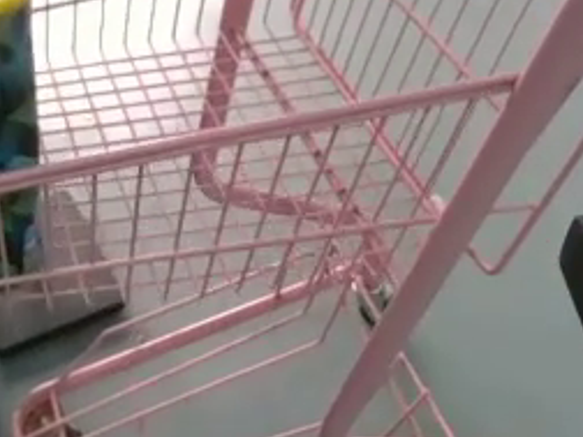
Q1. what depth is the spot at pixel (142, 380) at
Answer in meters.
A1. I'd estimate 1.113 meters.

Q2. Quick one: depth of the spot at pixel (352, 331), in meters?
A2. About 1.222 meters.

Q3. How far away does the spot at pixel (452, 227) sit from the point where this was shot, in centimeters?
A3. Around 50.3 centimeters.

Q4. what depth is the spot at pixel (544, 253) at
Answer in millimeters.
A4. 1371 millimeters from the camera.

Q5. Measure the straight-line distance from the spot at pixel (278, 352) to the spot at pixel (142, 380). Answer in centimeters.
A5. That's roughly 21.9 centimeters.

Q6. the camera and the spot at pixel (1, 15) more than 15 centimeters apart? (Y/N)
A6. Y

